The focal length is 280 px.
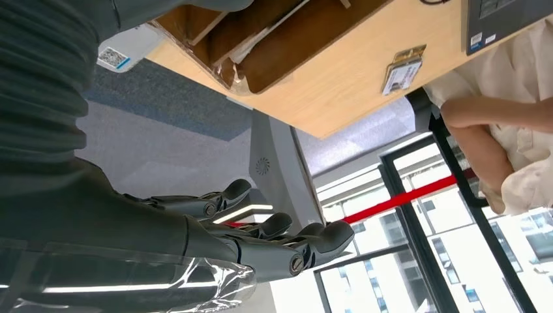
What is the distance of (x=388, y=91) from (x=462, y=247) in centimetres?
315.0

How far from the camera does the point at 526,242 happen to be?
103.72 inches

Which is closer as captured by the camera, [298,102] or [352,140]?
[298,102]

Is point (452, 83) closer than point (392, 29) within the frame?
No

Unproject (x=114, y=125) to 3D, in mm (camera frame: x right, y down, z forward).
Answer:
(-949, -204, 1642)

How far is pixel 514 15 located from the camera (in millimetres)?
418

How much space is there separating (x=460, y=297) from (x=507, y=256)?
601 millimetres

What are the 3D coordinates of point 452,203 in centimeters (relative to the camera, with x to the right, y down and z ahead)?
(199.7, 49.2, 314.1)

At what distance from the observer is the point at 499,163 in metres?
0.699

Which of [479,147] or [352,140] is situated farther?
[352,140]

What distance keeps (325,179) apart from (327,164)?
35.2cm

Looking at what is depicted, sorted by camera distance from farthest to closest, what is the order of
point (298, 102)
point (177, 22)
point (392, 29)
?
1. point (298, 102)
2. point (392, 29)
3. point (177, 22)

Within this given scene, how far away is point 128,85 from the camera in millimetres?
1388

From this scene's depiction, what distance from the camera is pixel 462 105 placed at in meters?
0.713

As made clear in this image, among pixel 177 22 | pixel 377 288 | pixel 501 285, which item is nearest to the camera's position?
pixel 177 22

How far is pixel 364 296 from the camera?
346.2 cm

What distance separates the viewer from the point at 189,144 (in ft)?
6.831

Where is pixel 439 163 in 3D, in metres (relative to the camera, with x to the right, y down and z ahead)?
(2.014, 0.039, 3.425)

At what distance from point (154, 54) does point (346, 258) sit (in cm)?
379.6

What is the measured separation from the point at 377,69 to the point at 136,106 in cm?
143.5

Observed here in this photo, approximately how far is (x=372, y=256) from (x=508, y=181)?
123.28 inches

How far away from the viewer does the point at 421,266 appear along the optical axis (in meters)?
2.917

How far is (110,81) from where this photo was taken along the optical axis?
1.334 m
